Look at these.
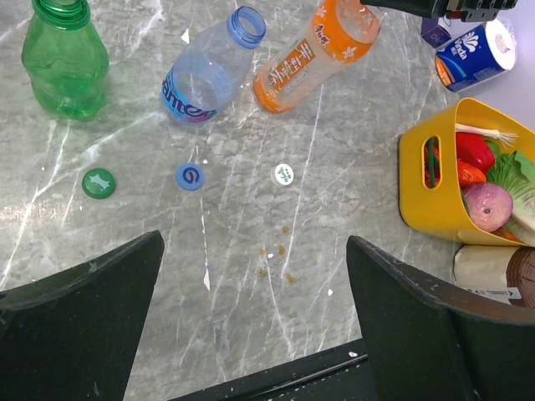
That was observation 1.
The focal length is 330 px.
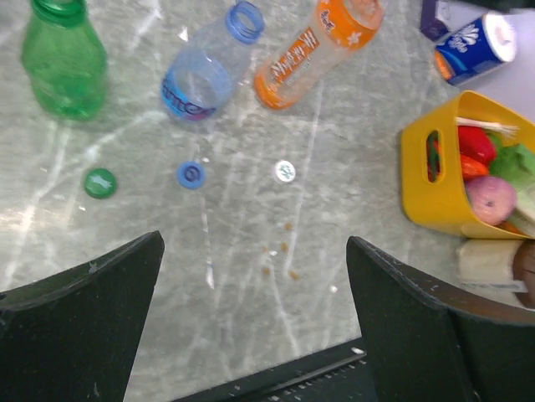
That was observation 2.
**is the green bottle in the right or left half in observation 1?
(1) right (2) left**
2

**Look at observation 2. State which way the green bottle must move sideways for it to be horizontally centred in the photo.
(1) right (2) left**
1

